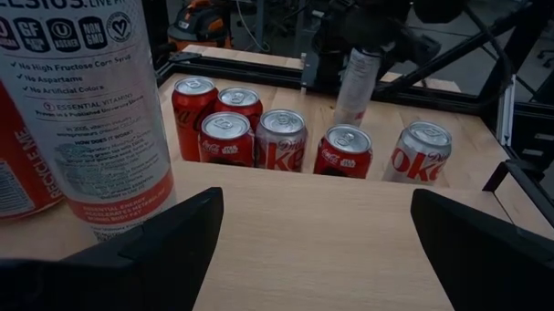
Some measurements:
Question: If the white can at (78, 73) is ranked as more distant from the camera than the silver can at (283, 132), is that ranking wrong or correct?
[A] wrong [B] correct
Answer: A

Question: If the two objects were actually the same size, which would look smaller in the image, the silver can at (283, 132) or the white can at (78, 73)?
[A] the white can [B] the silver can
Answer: B

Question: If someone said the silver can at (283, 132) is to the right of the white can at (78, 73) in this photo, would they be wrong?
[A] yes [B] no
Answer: B

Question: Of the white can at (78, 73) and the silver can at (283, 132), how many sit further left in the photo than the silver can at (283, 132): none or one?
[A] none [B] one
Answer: B

